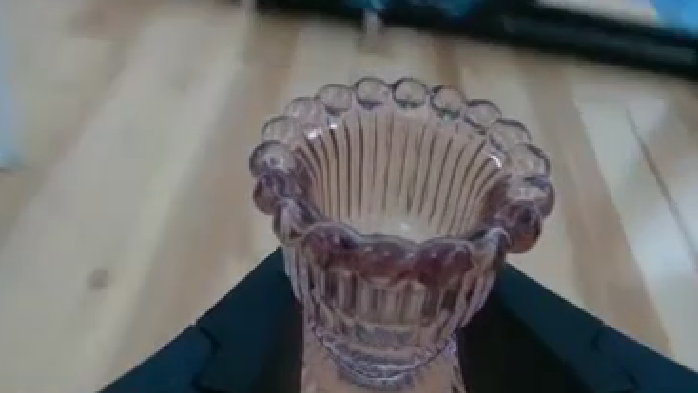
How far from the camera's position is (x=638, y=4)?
65.9 cm

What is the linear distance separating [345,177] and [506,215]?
3.0cm

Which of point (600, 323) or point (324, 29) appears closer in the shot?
point (600, 323)

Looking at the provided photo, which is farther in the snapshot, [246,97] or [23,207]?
[246,97]

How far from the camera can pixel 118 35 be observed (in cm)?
46.8

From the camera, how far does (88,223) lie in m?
0.317

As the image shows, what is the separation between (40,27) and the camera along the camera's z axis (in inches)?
17.95

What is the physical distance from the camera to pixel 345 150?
103 millimetres

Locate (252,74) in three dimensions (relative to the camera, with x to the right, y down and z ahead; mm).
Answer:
(-72, -91, 453)

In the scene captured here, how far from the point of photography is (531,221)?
3.32 inches

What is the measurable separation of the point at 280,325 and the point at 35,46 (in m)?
0.441

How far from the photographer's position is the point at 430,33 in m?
0.554

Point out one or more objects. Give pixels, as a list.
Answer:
- pink glass candle stick holder (398, 226)

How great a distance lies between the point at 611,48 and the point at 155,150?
1.364ft

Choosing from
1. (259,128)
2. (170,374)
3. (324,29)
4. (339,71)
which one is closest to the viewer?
(170,374)

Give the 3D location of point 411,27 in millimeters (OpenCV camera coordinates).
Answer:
(56, -154, 556)

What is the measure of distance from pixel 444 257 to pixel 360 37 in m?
0.473

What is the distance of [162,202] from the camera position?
33.8 centimetres
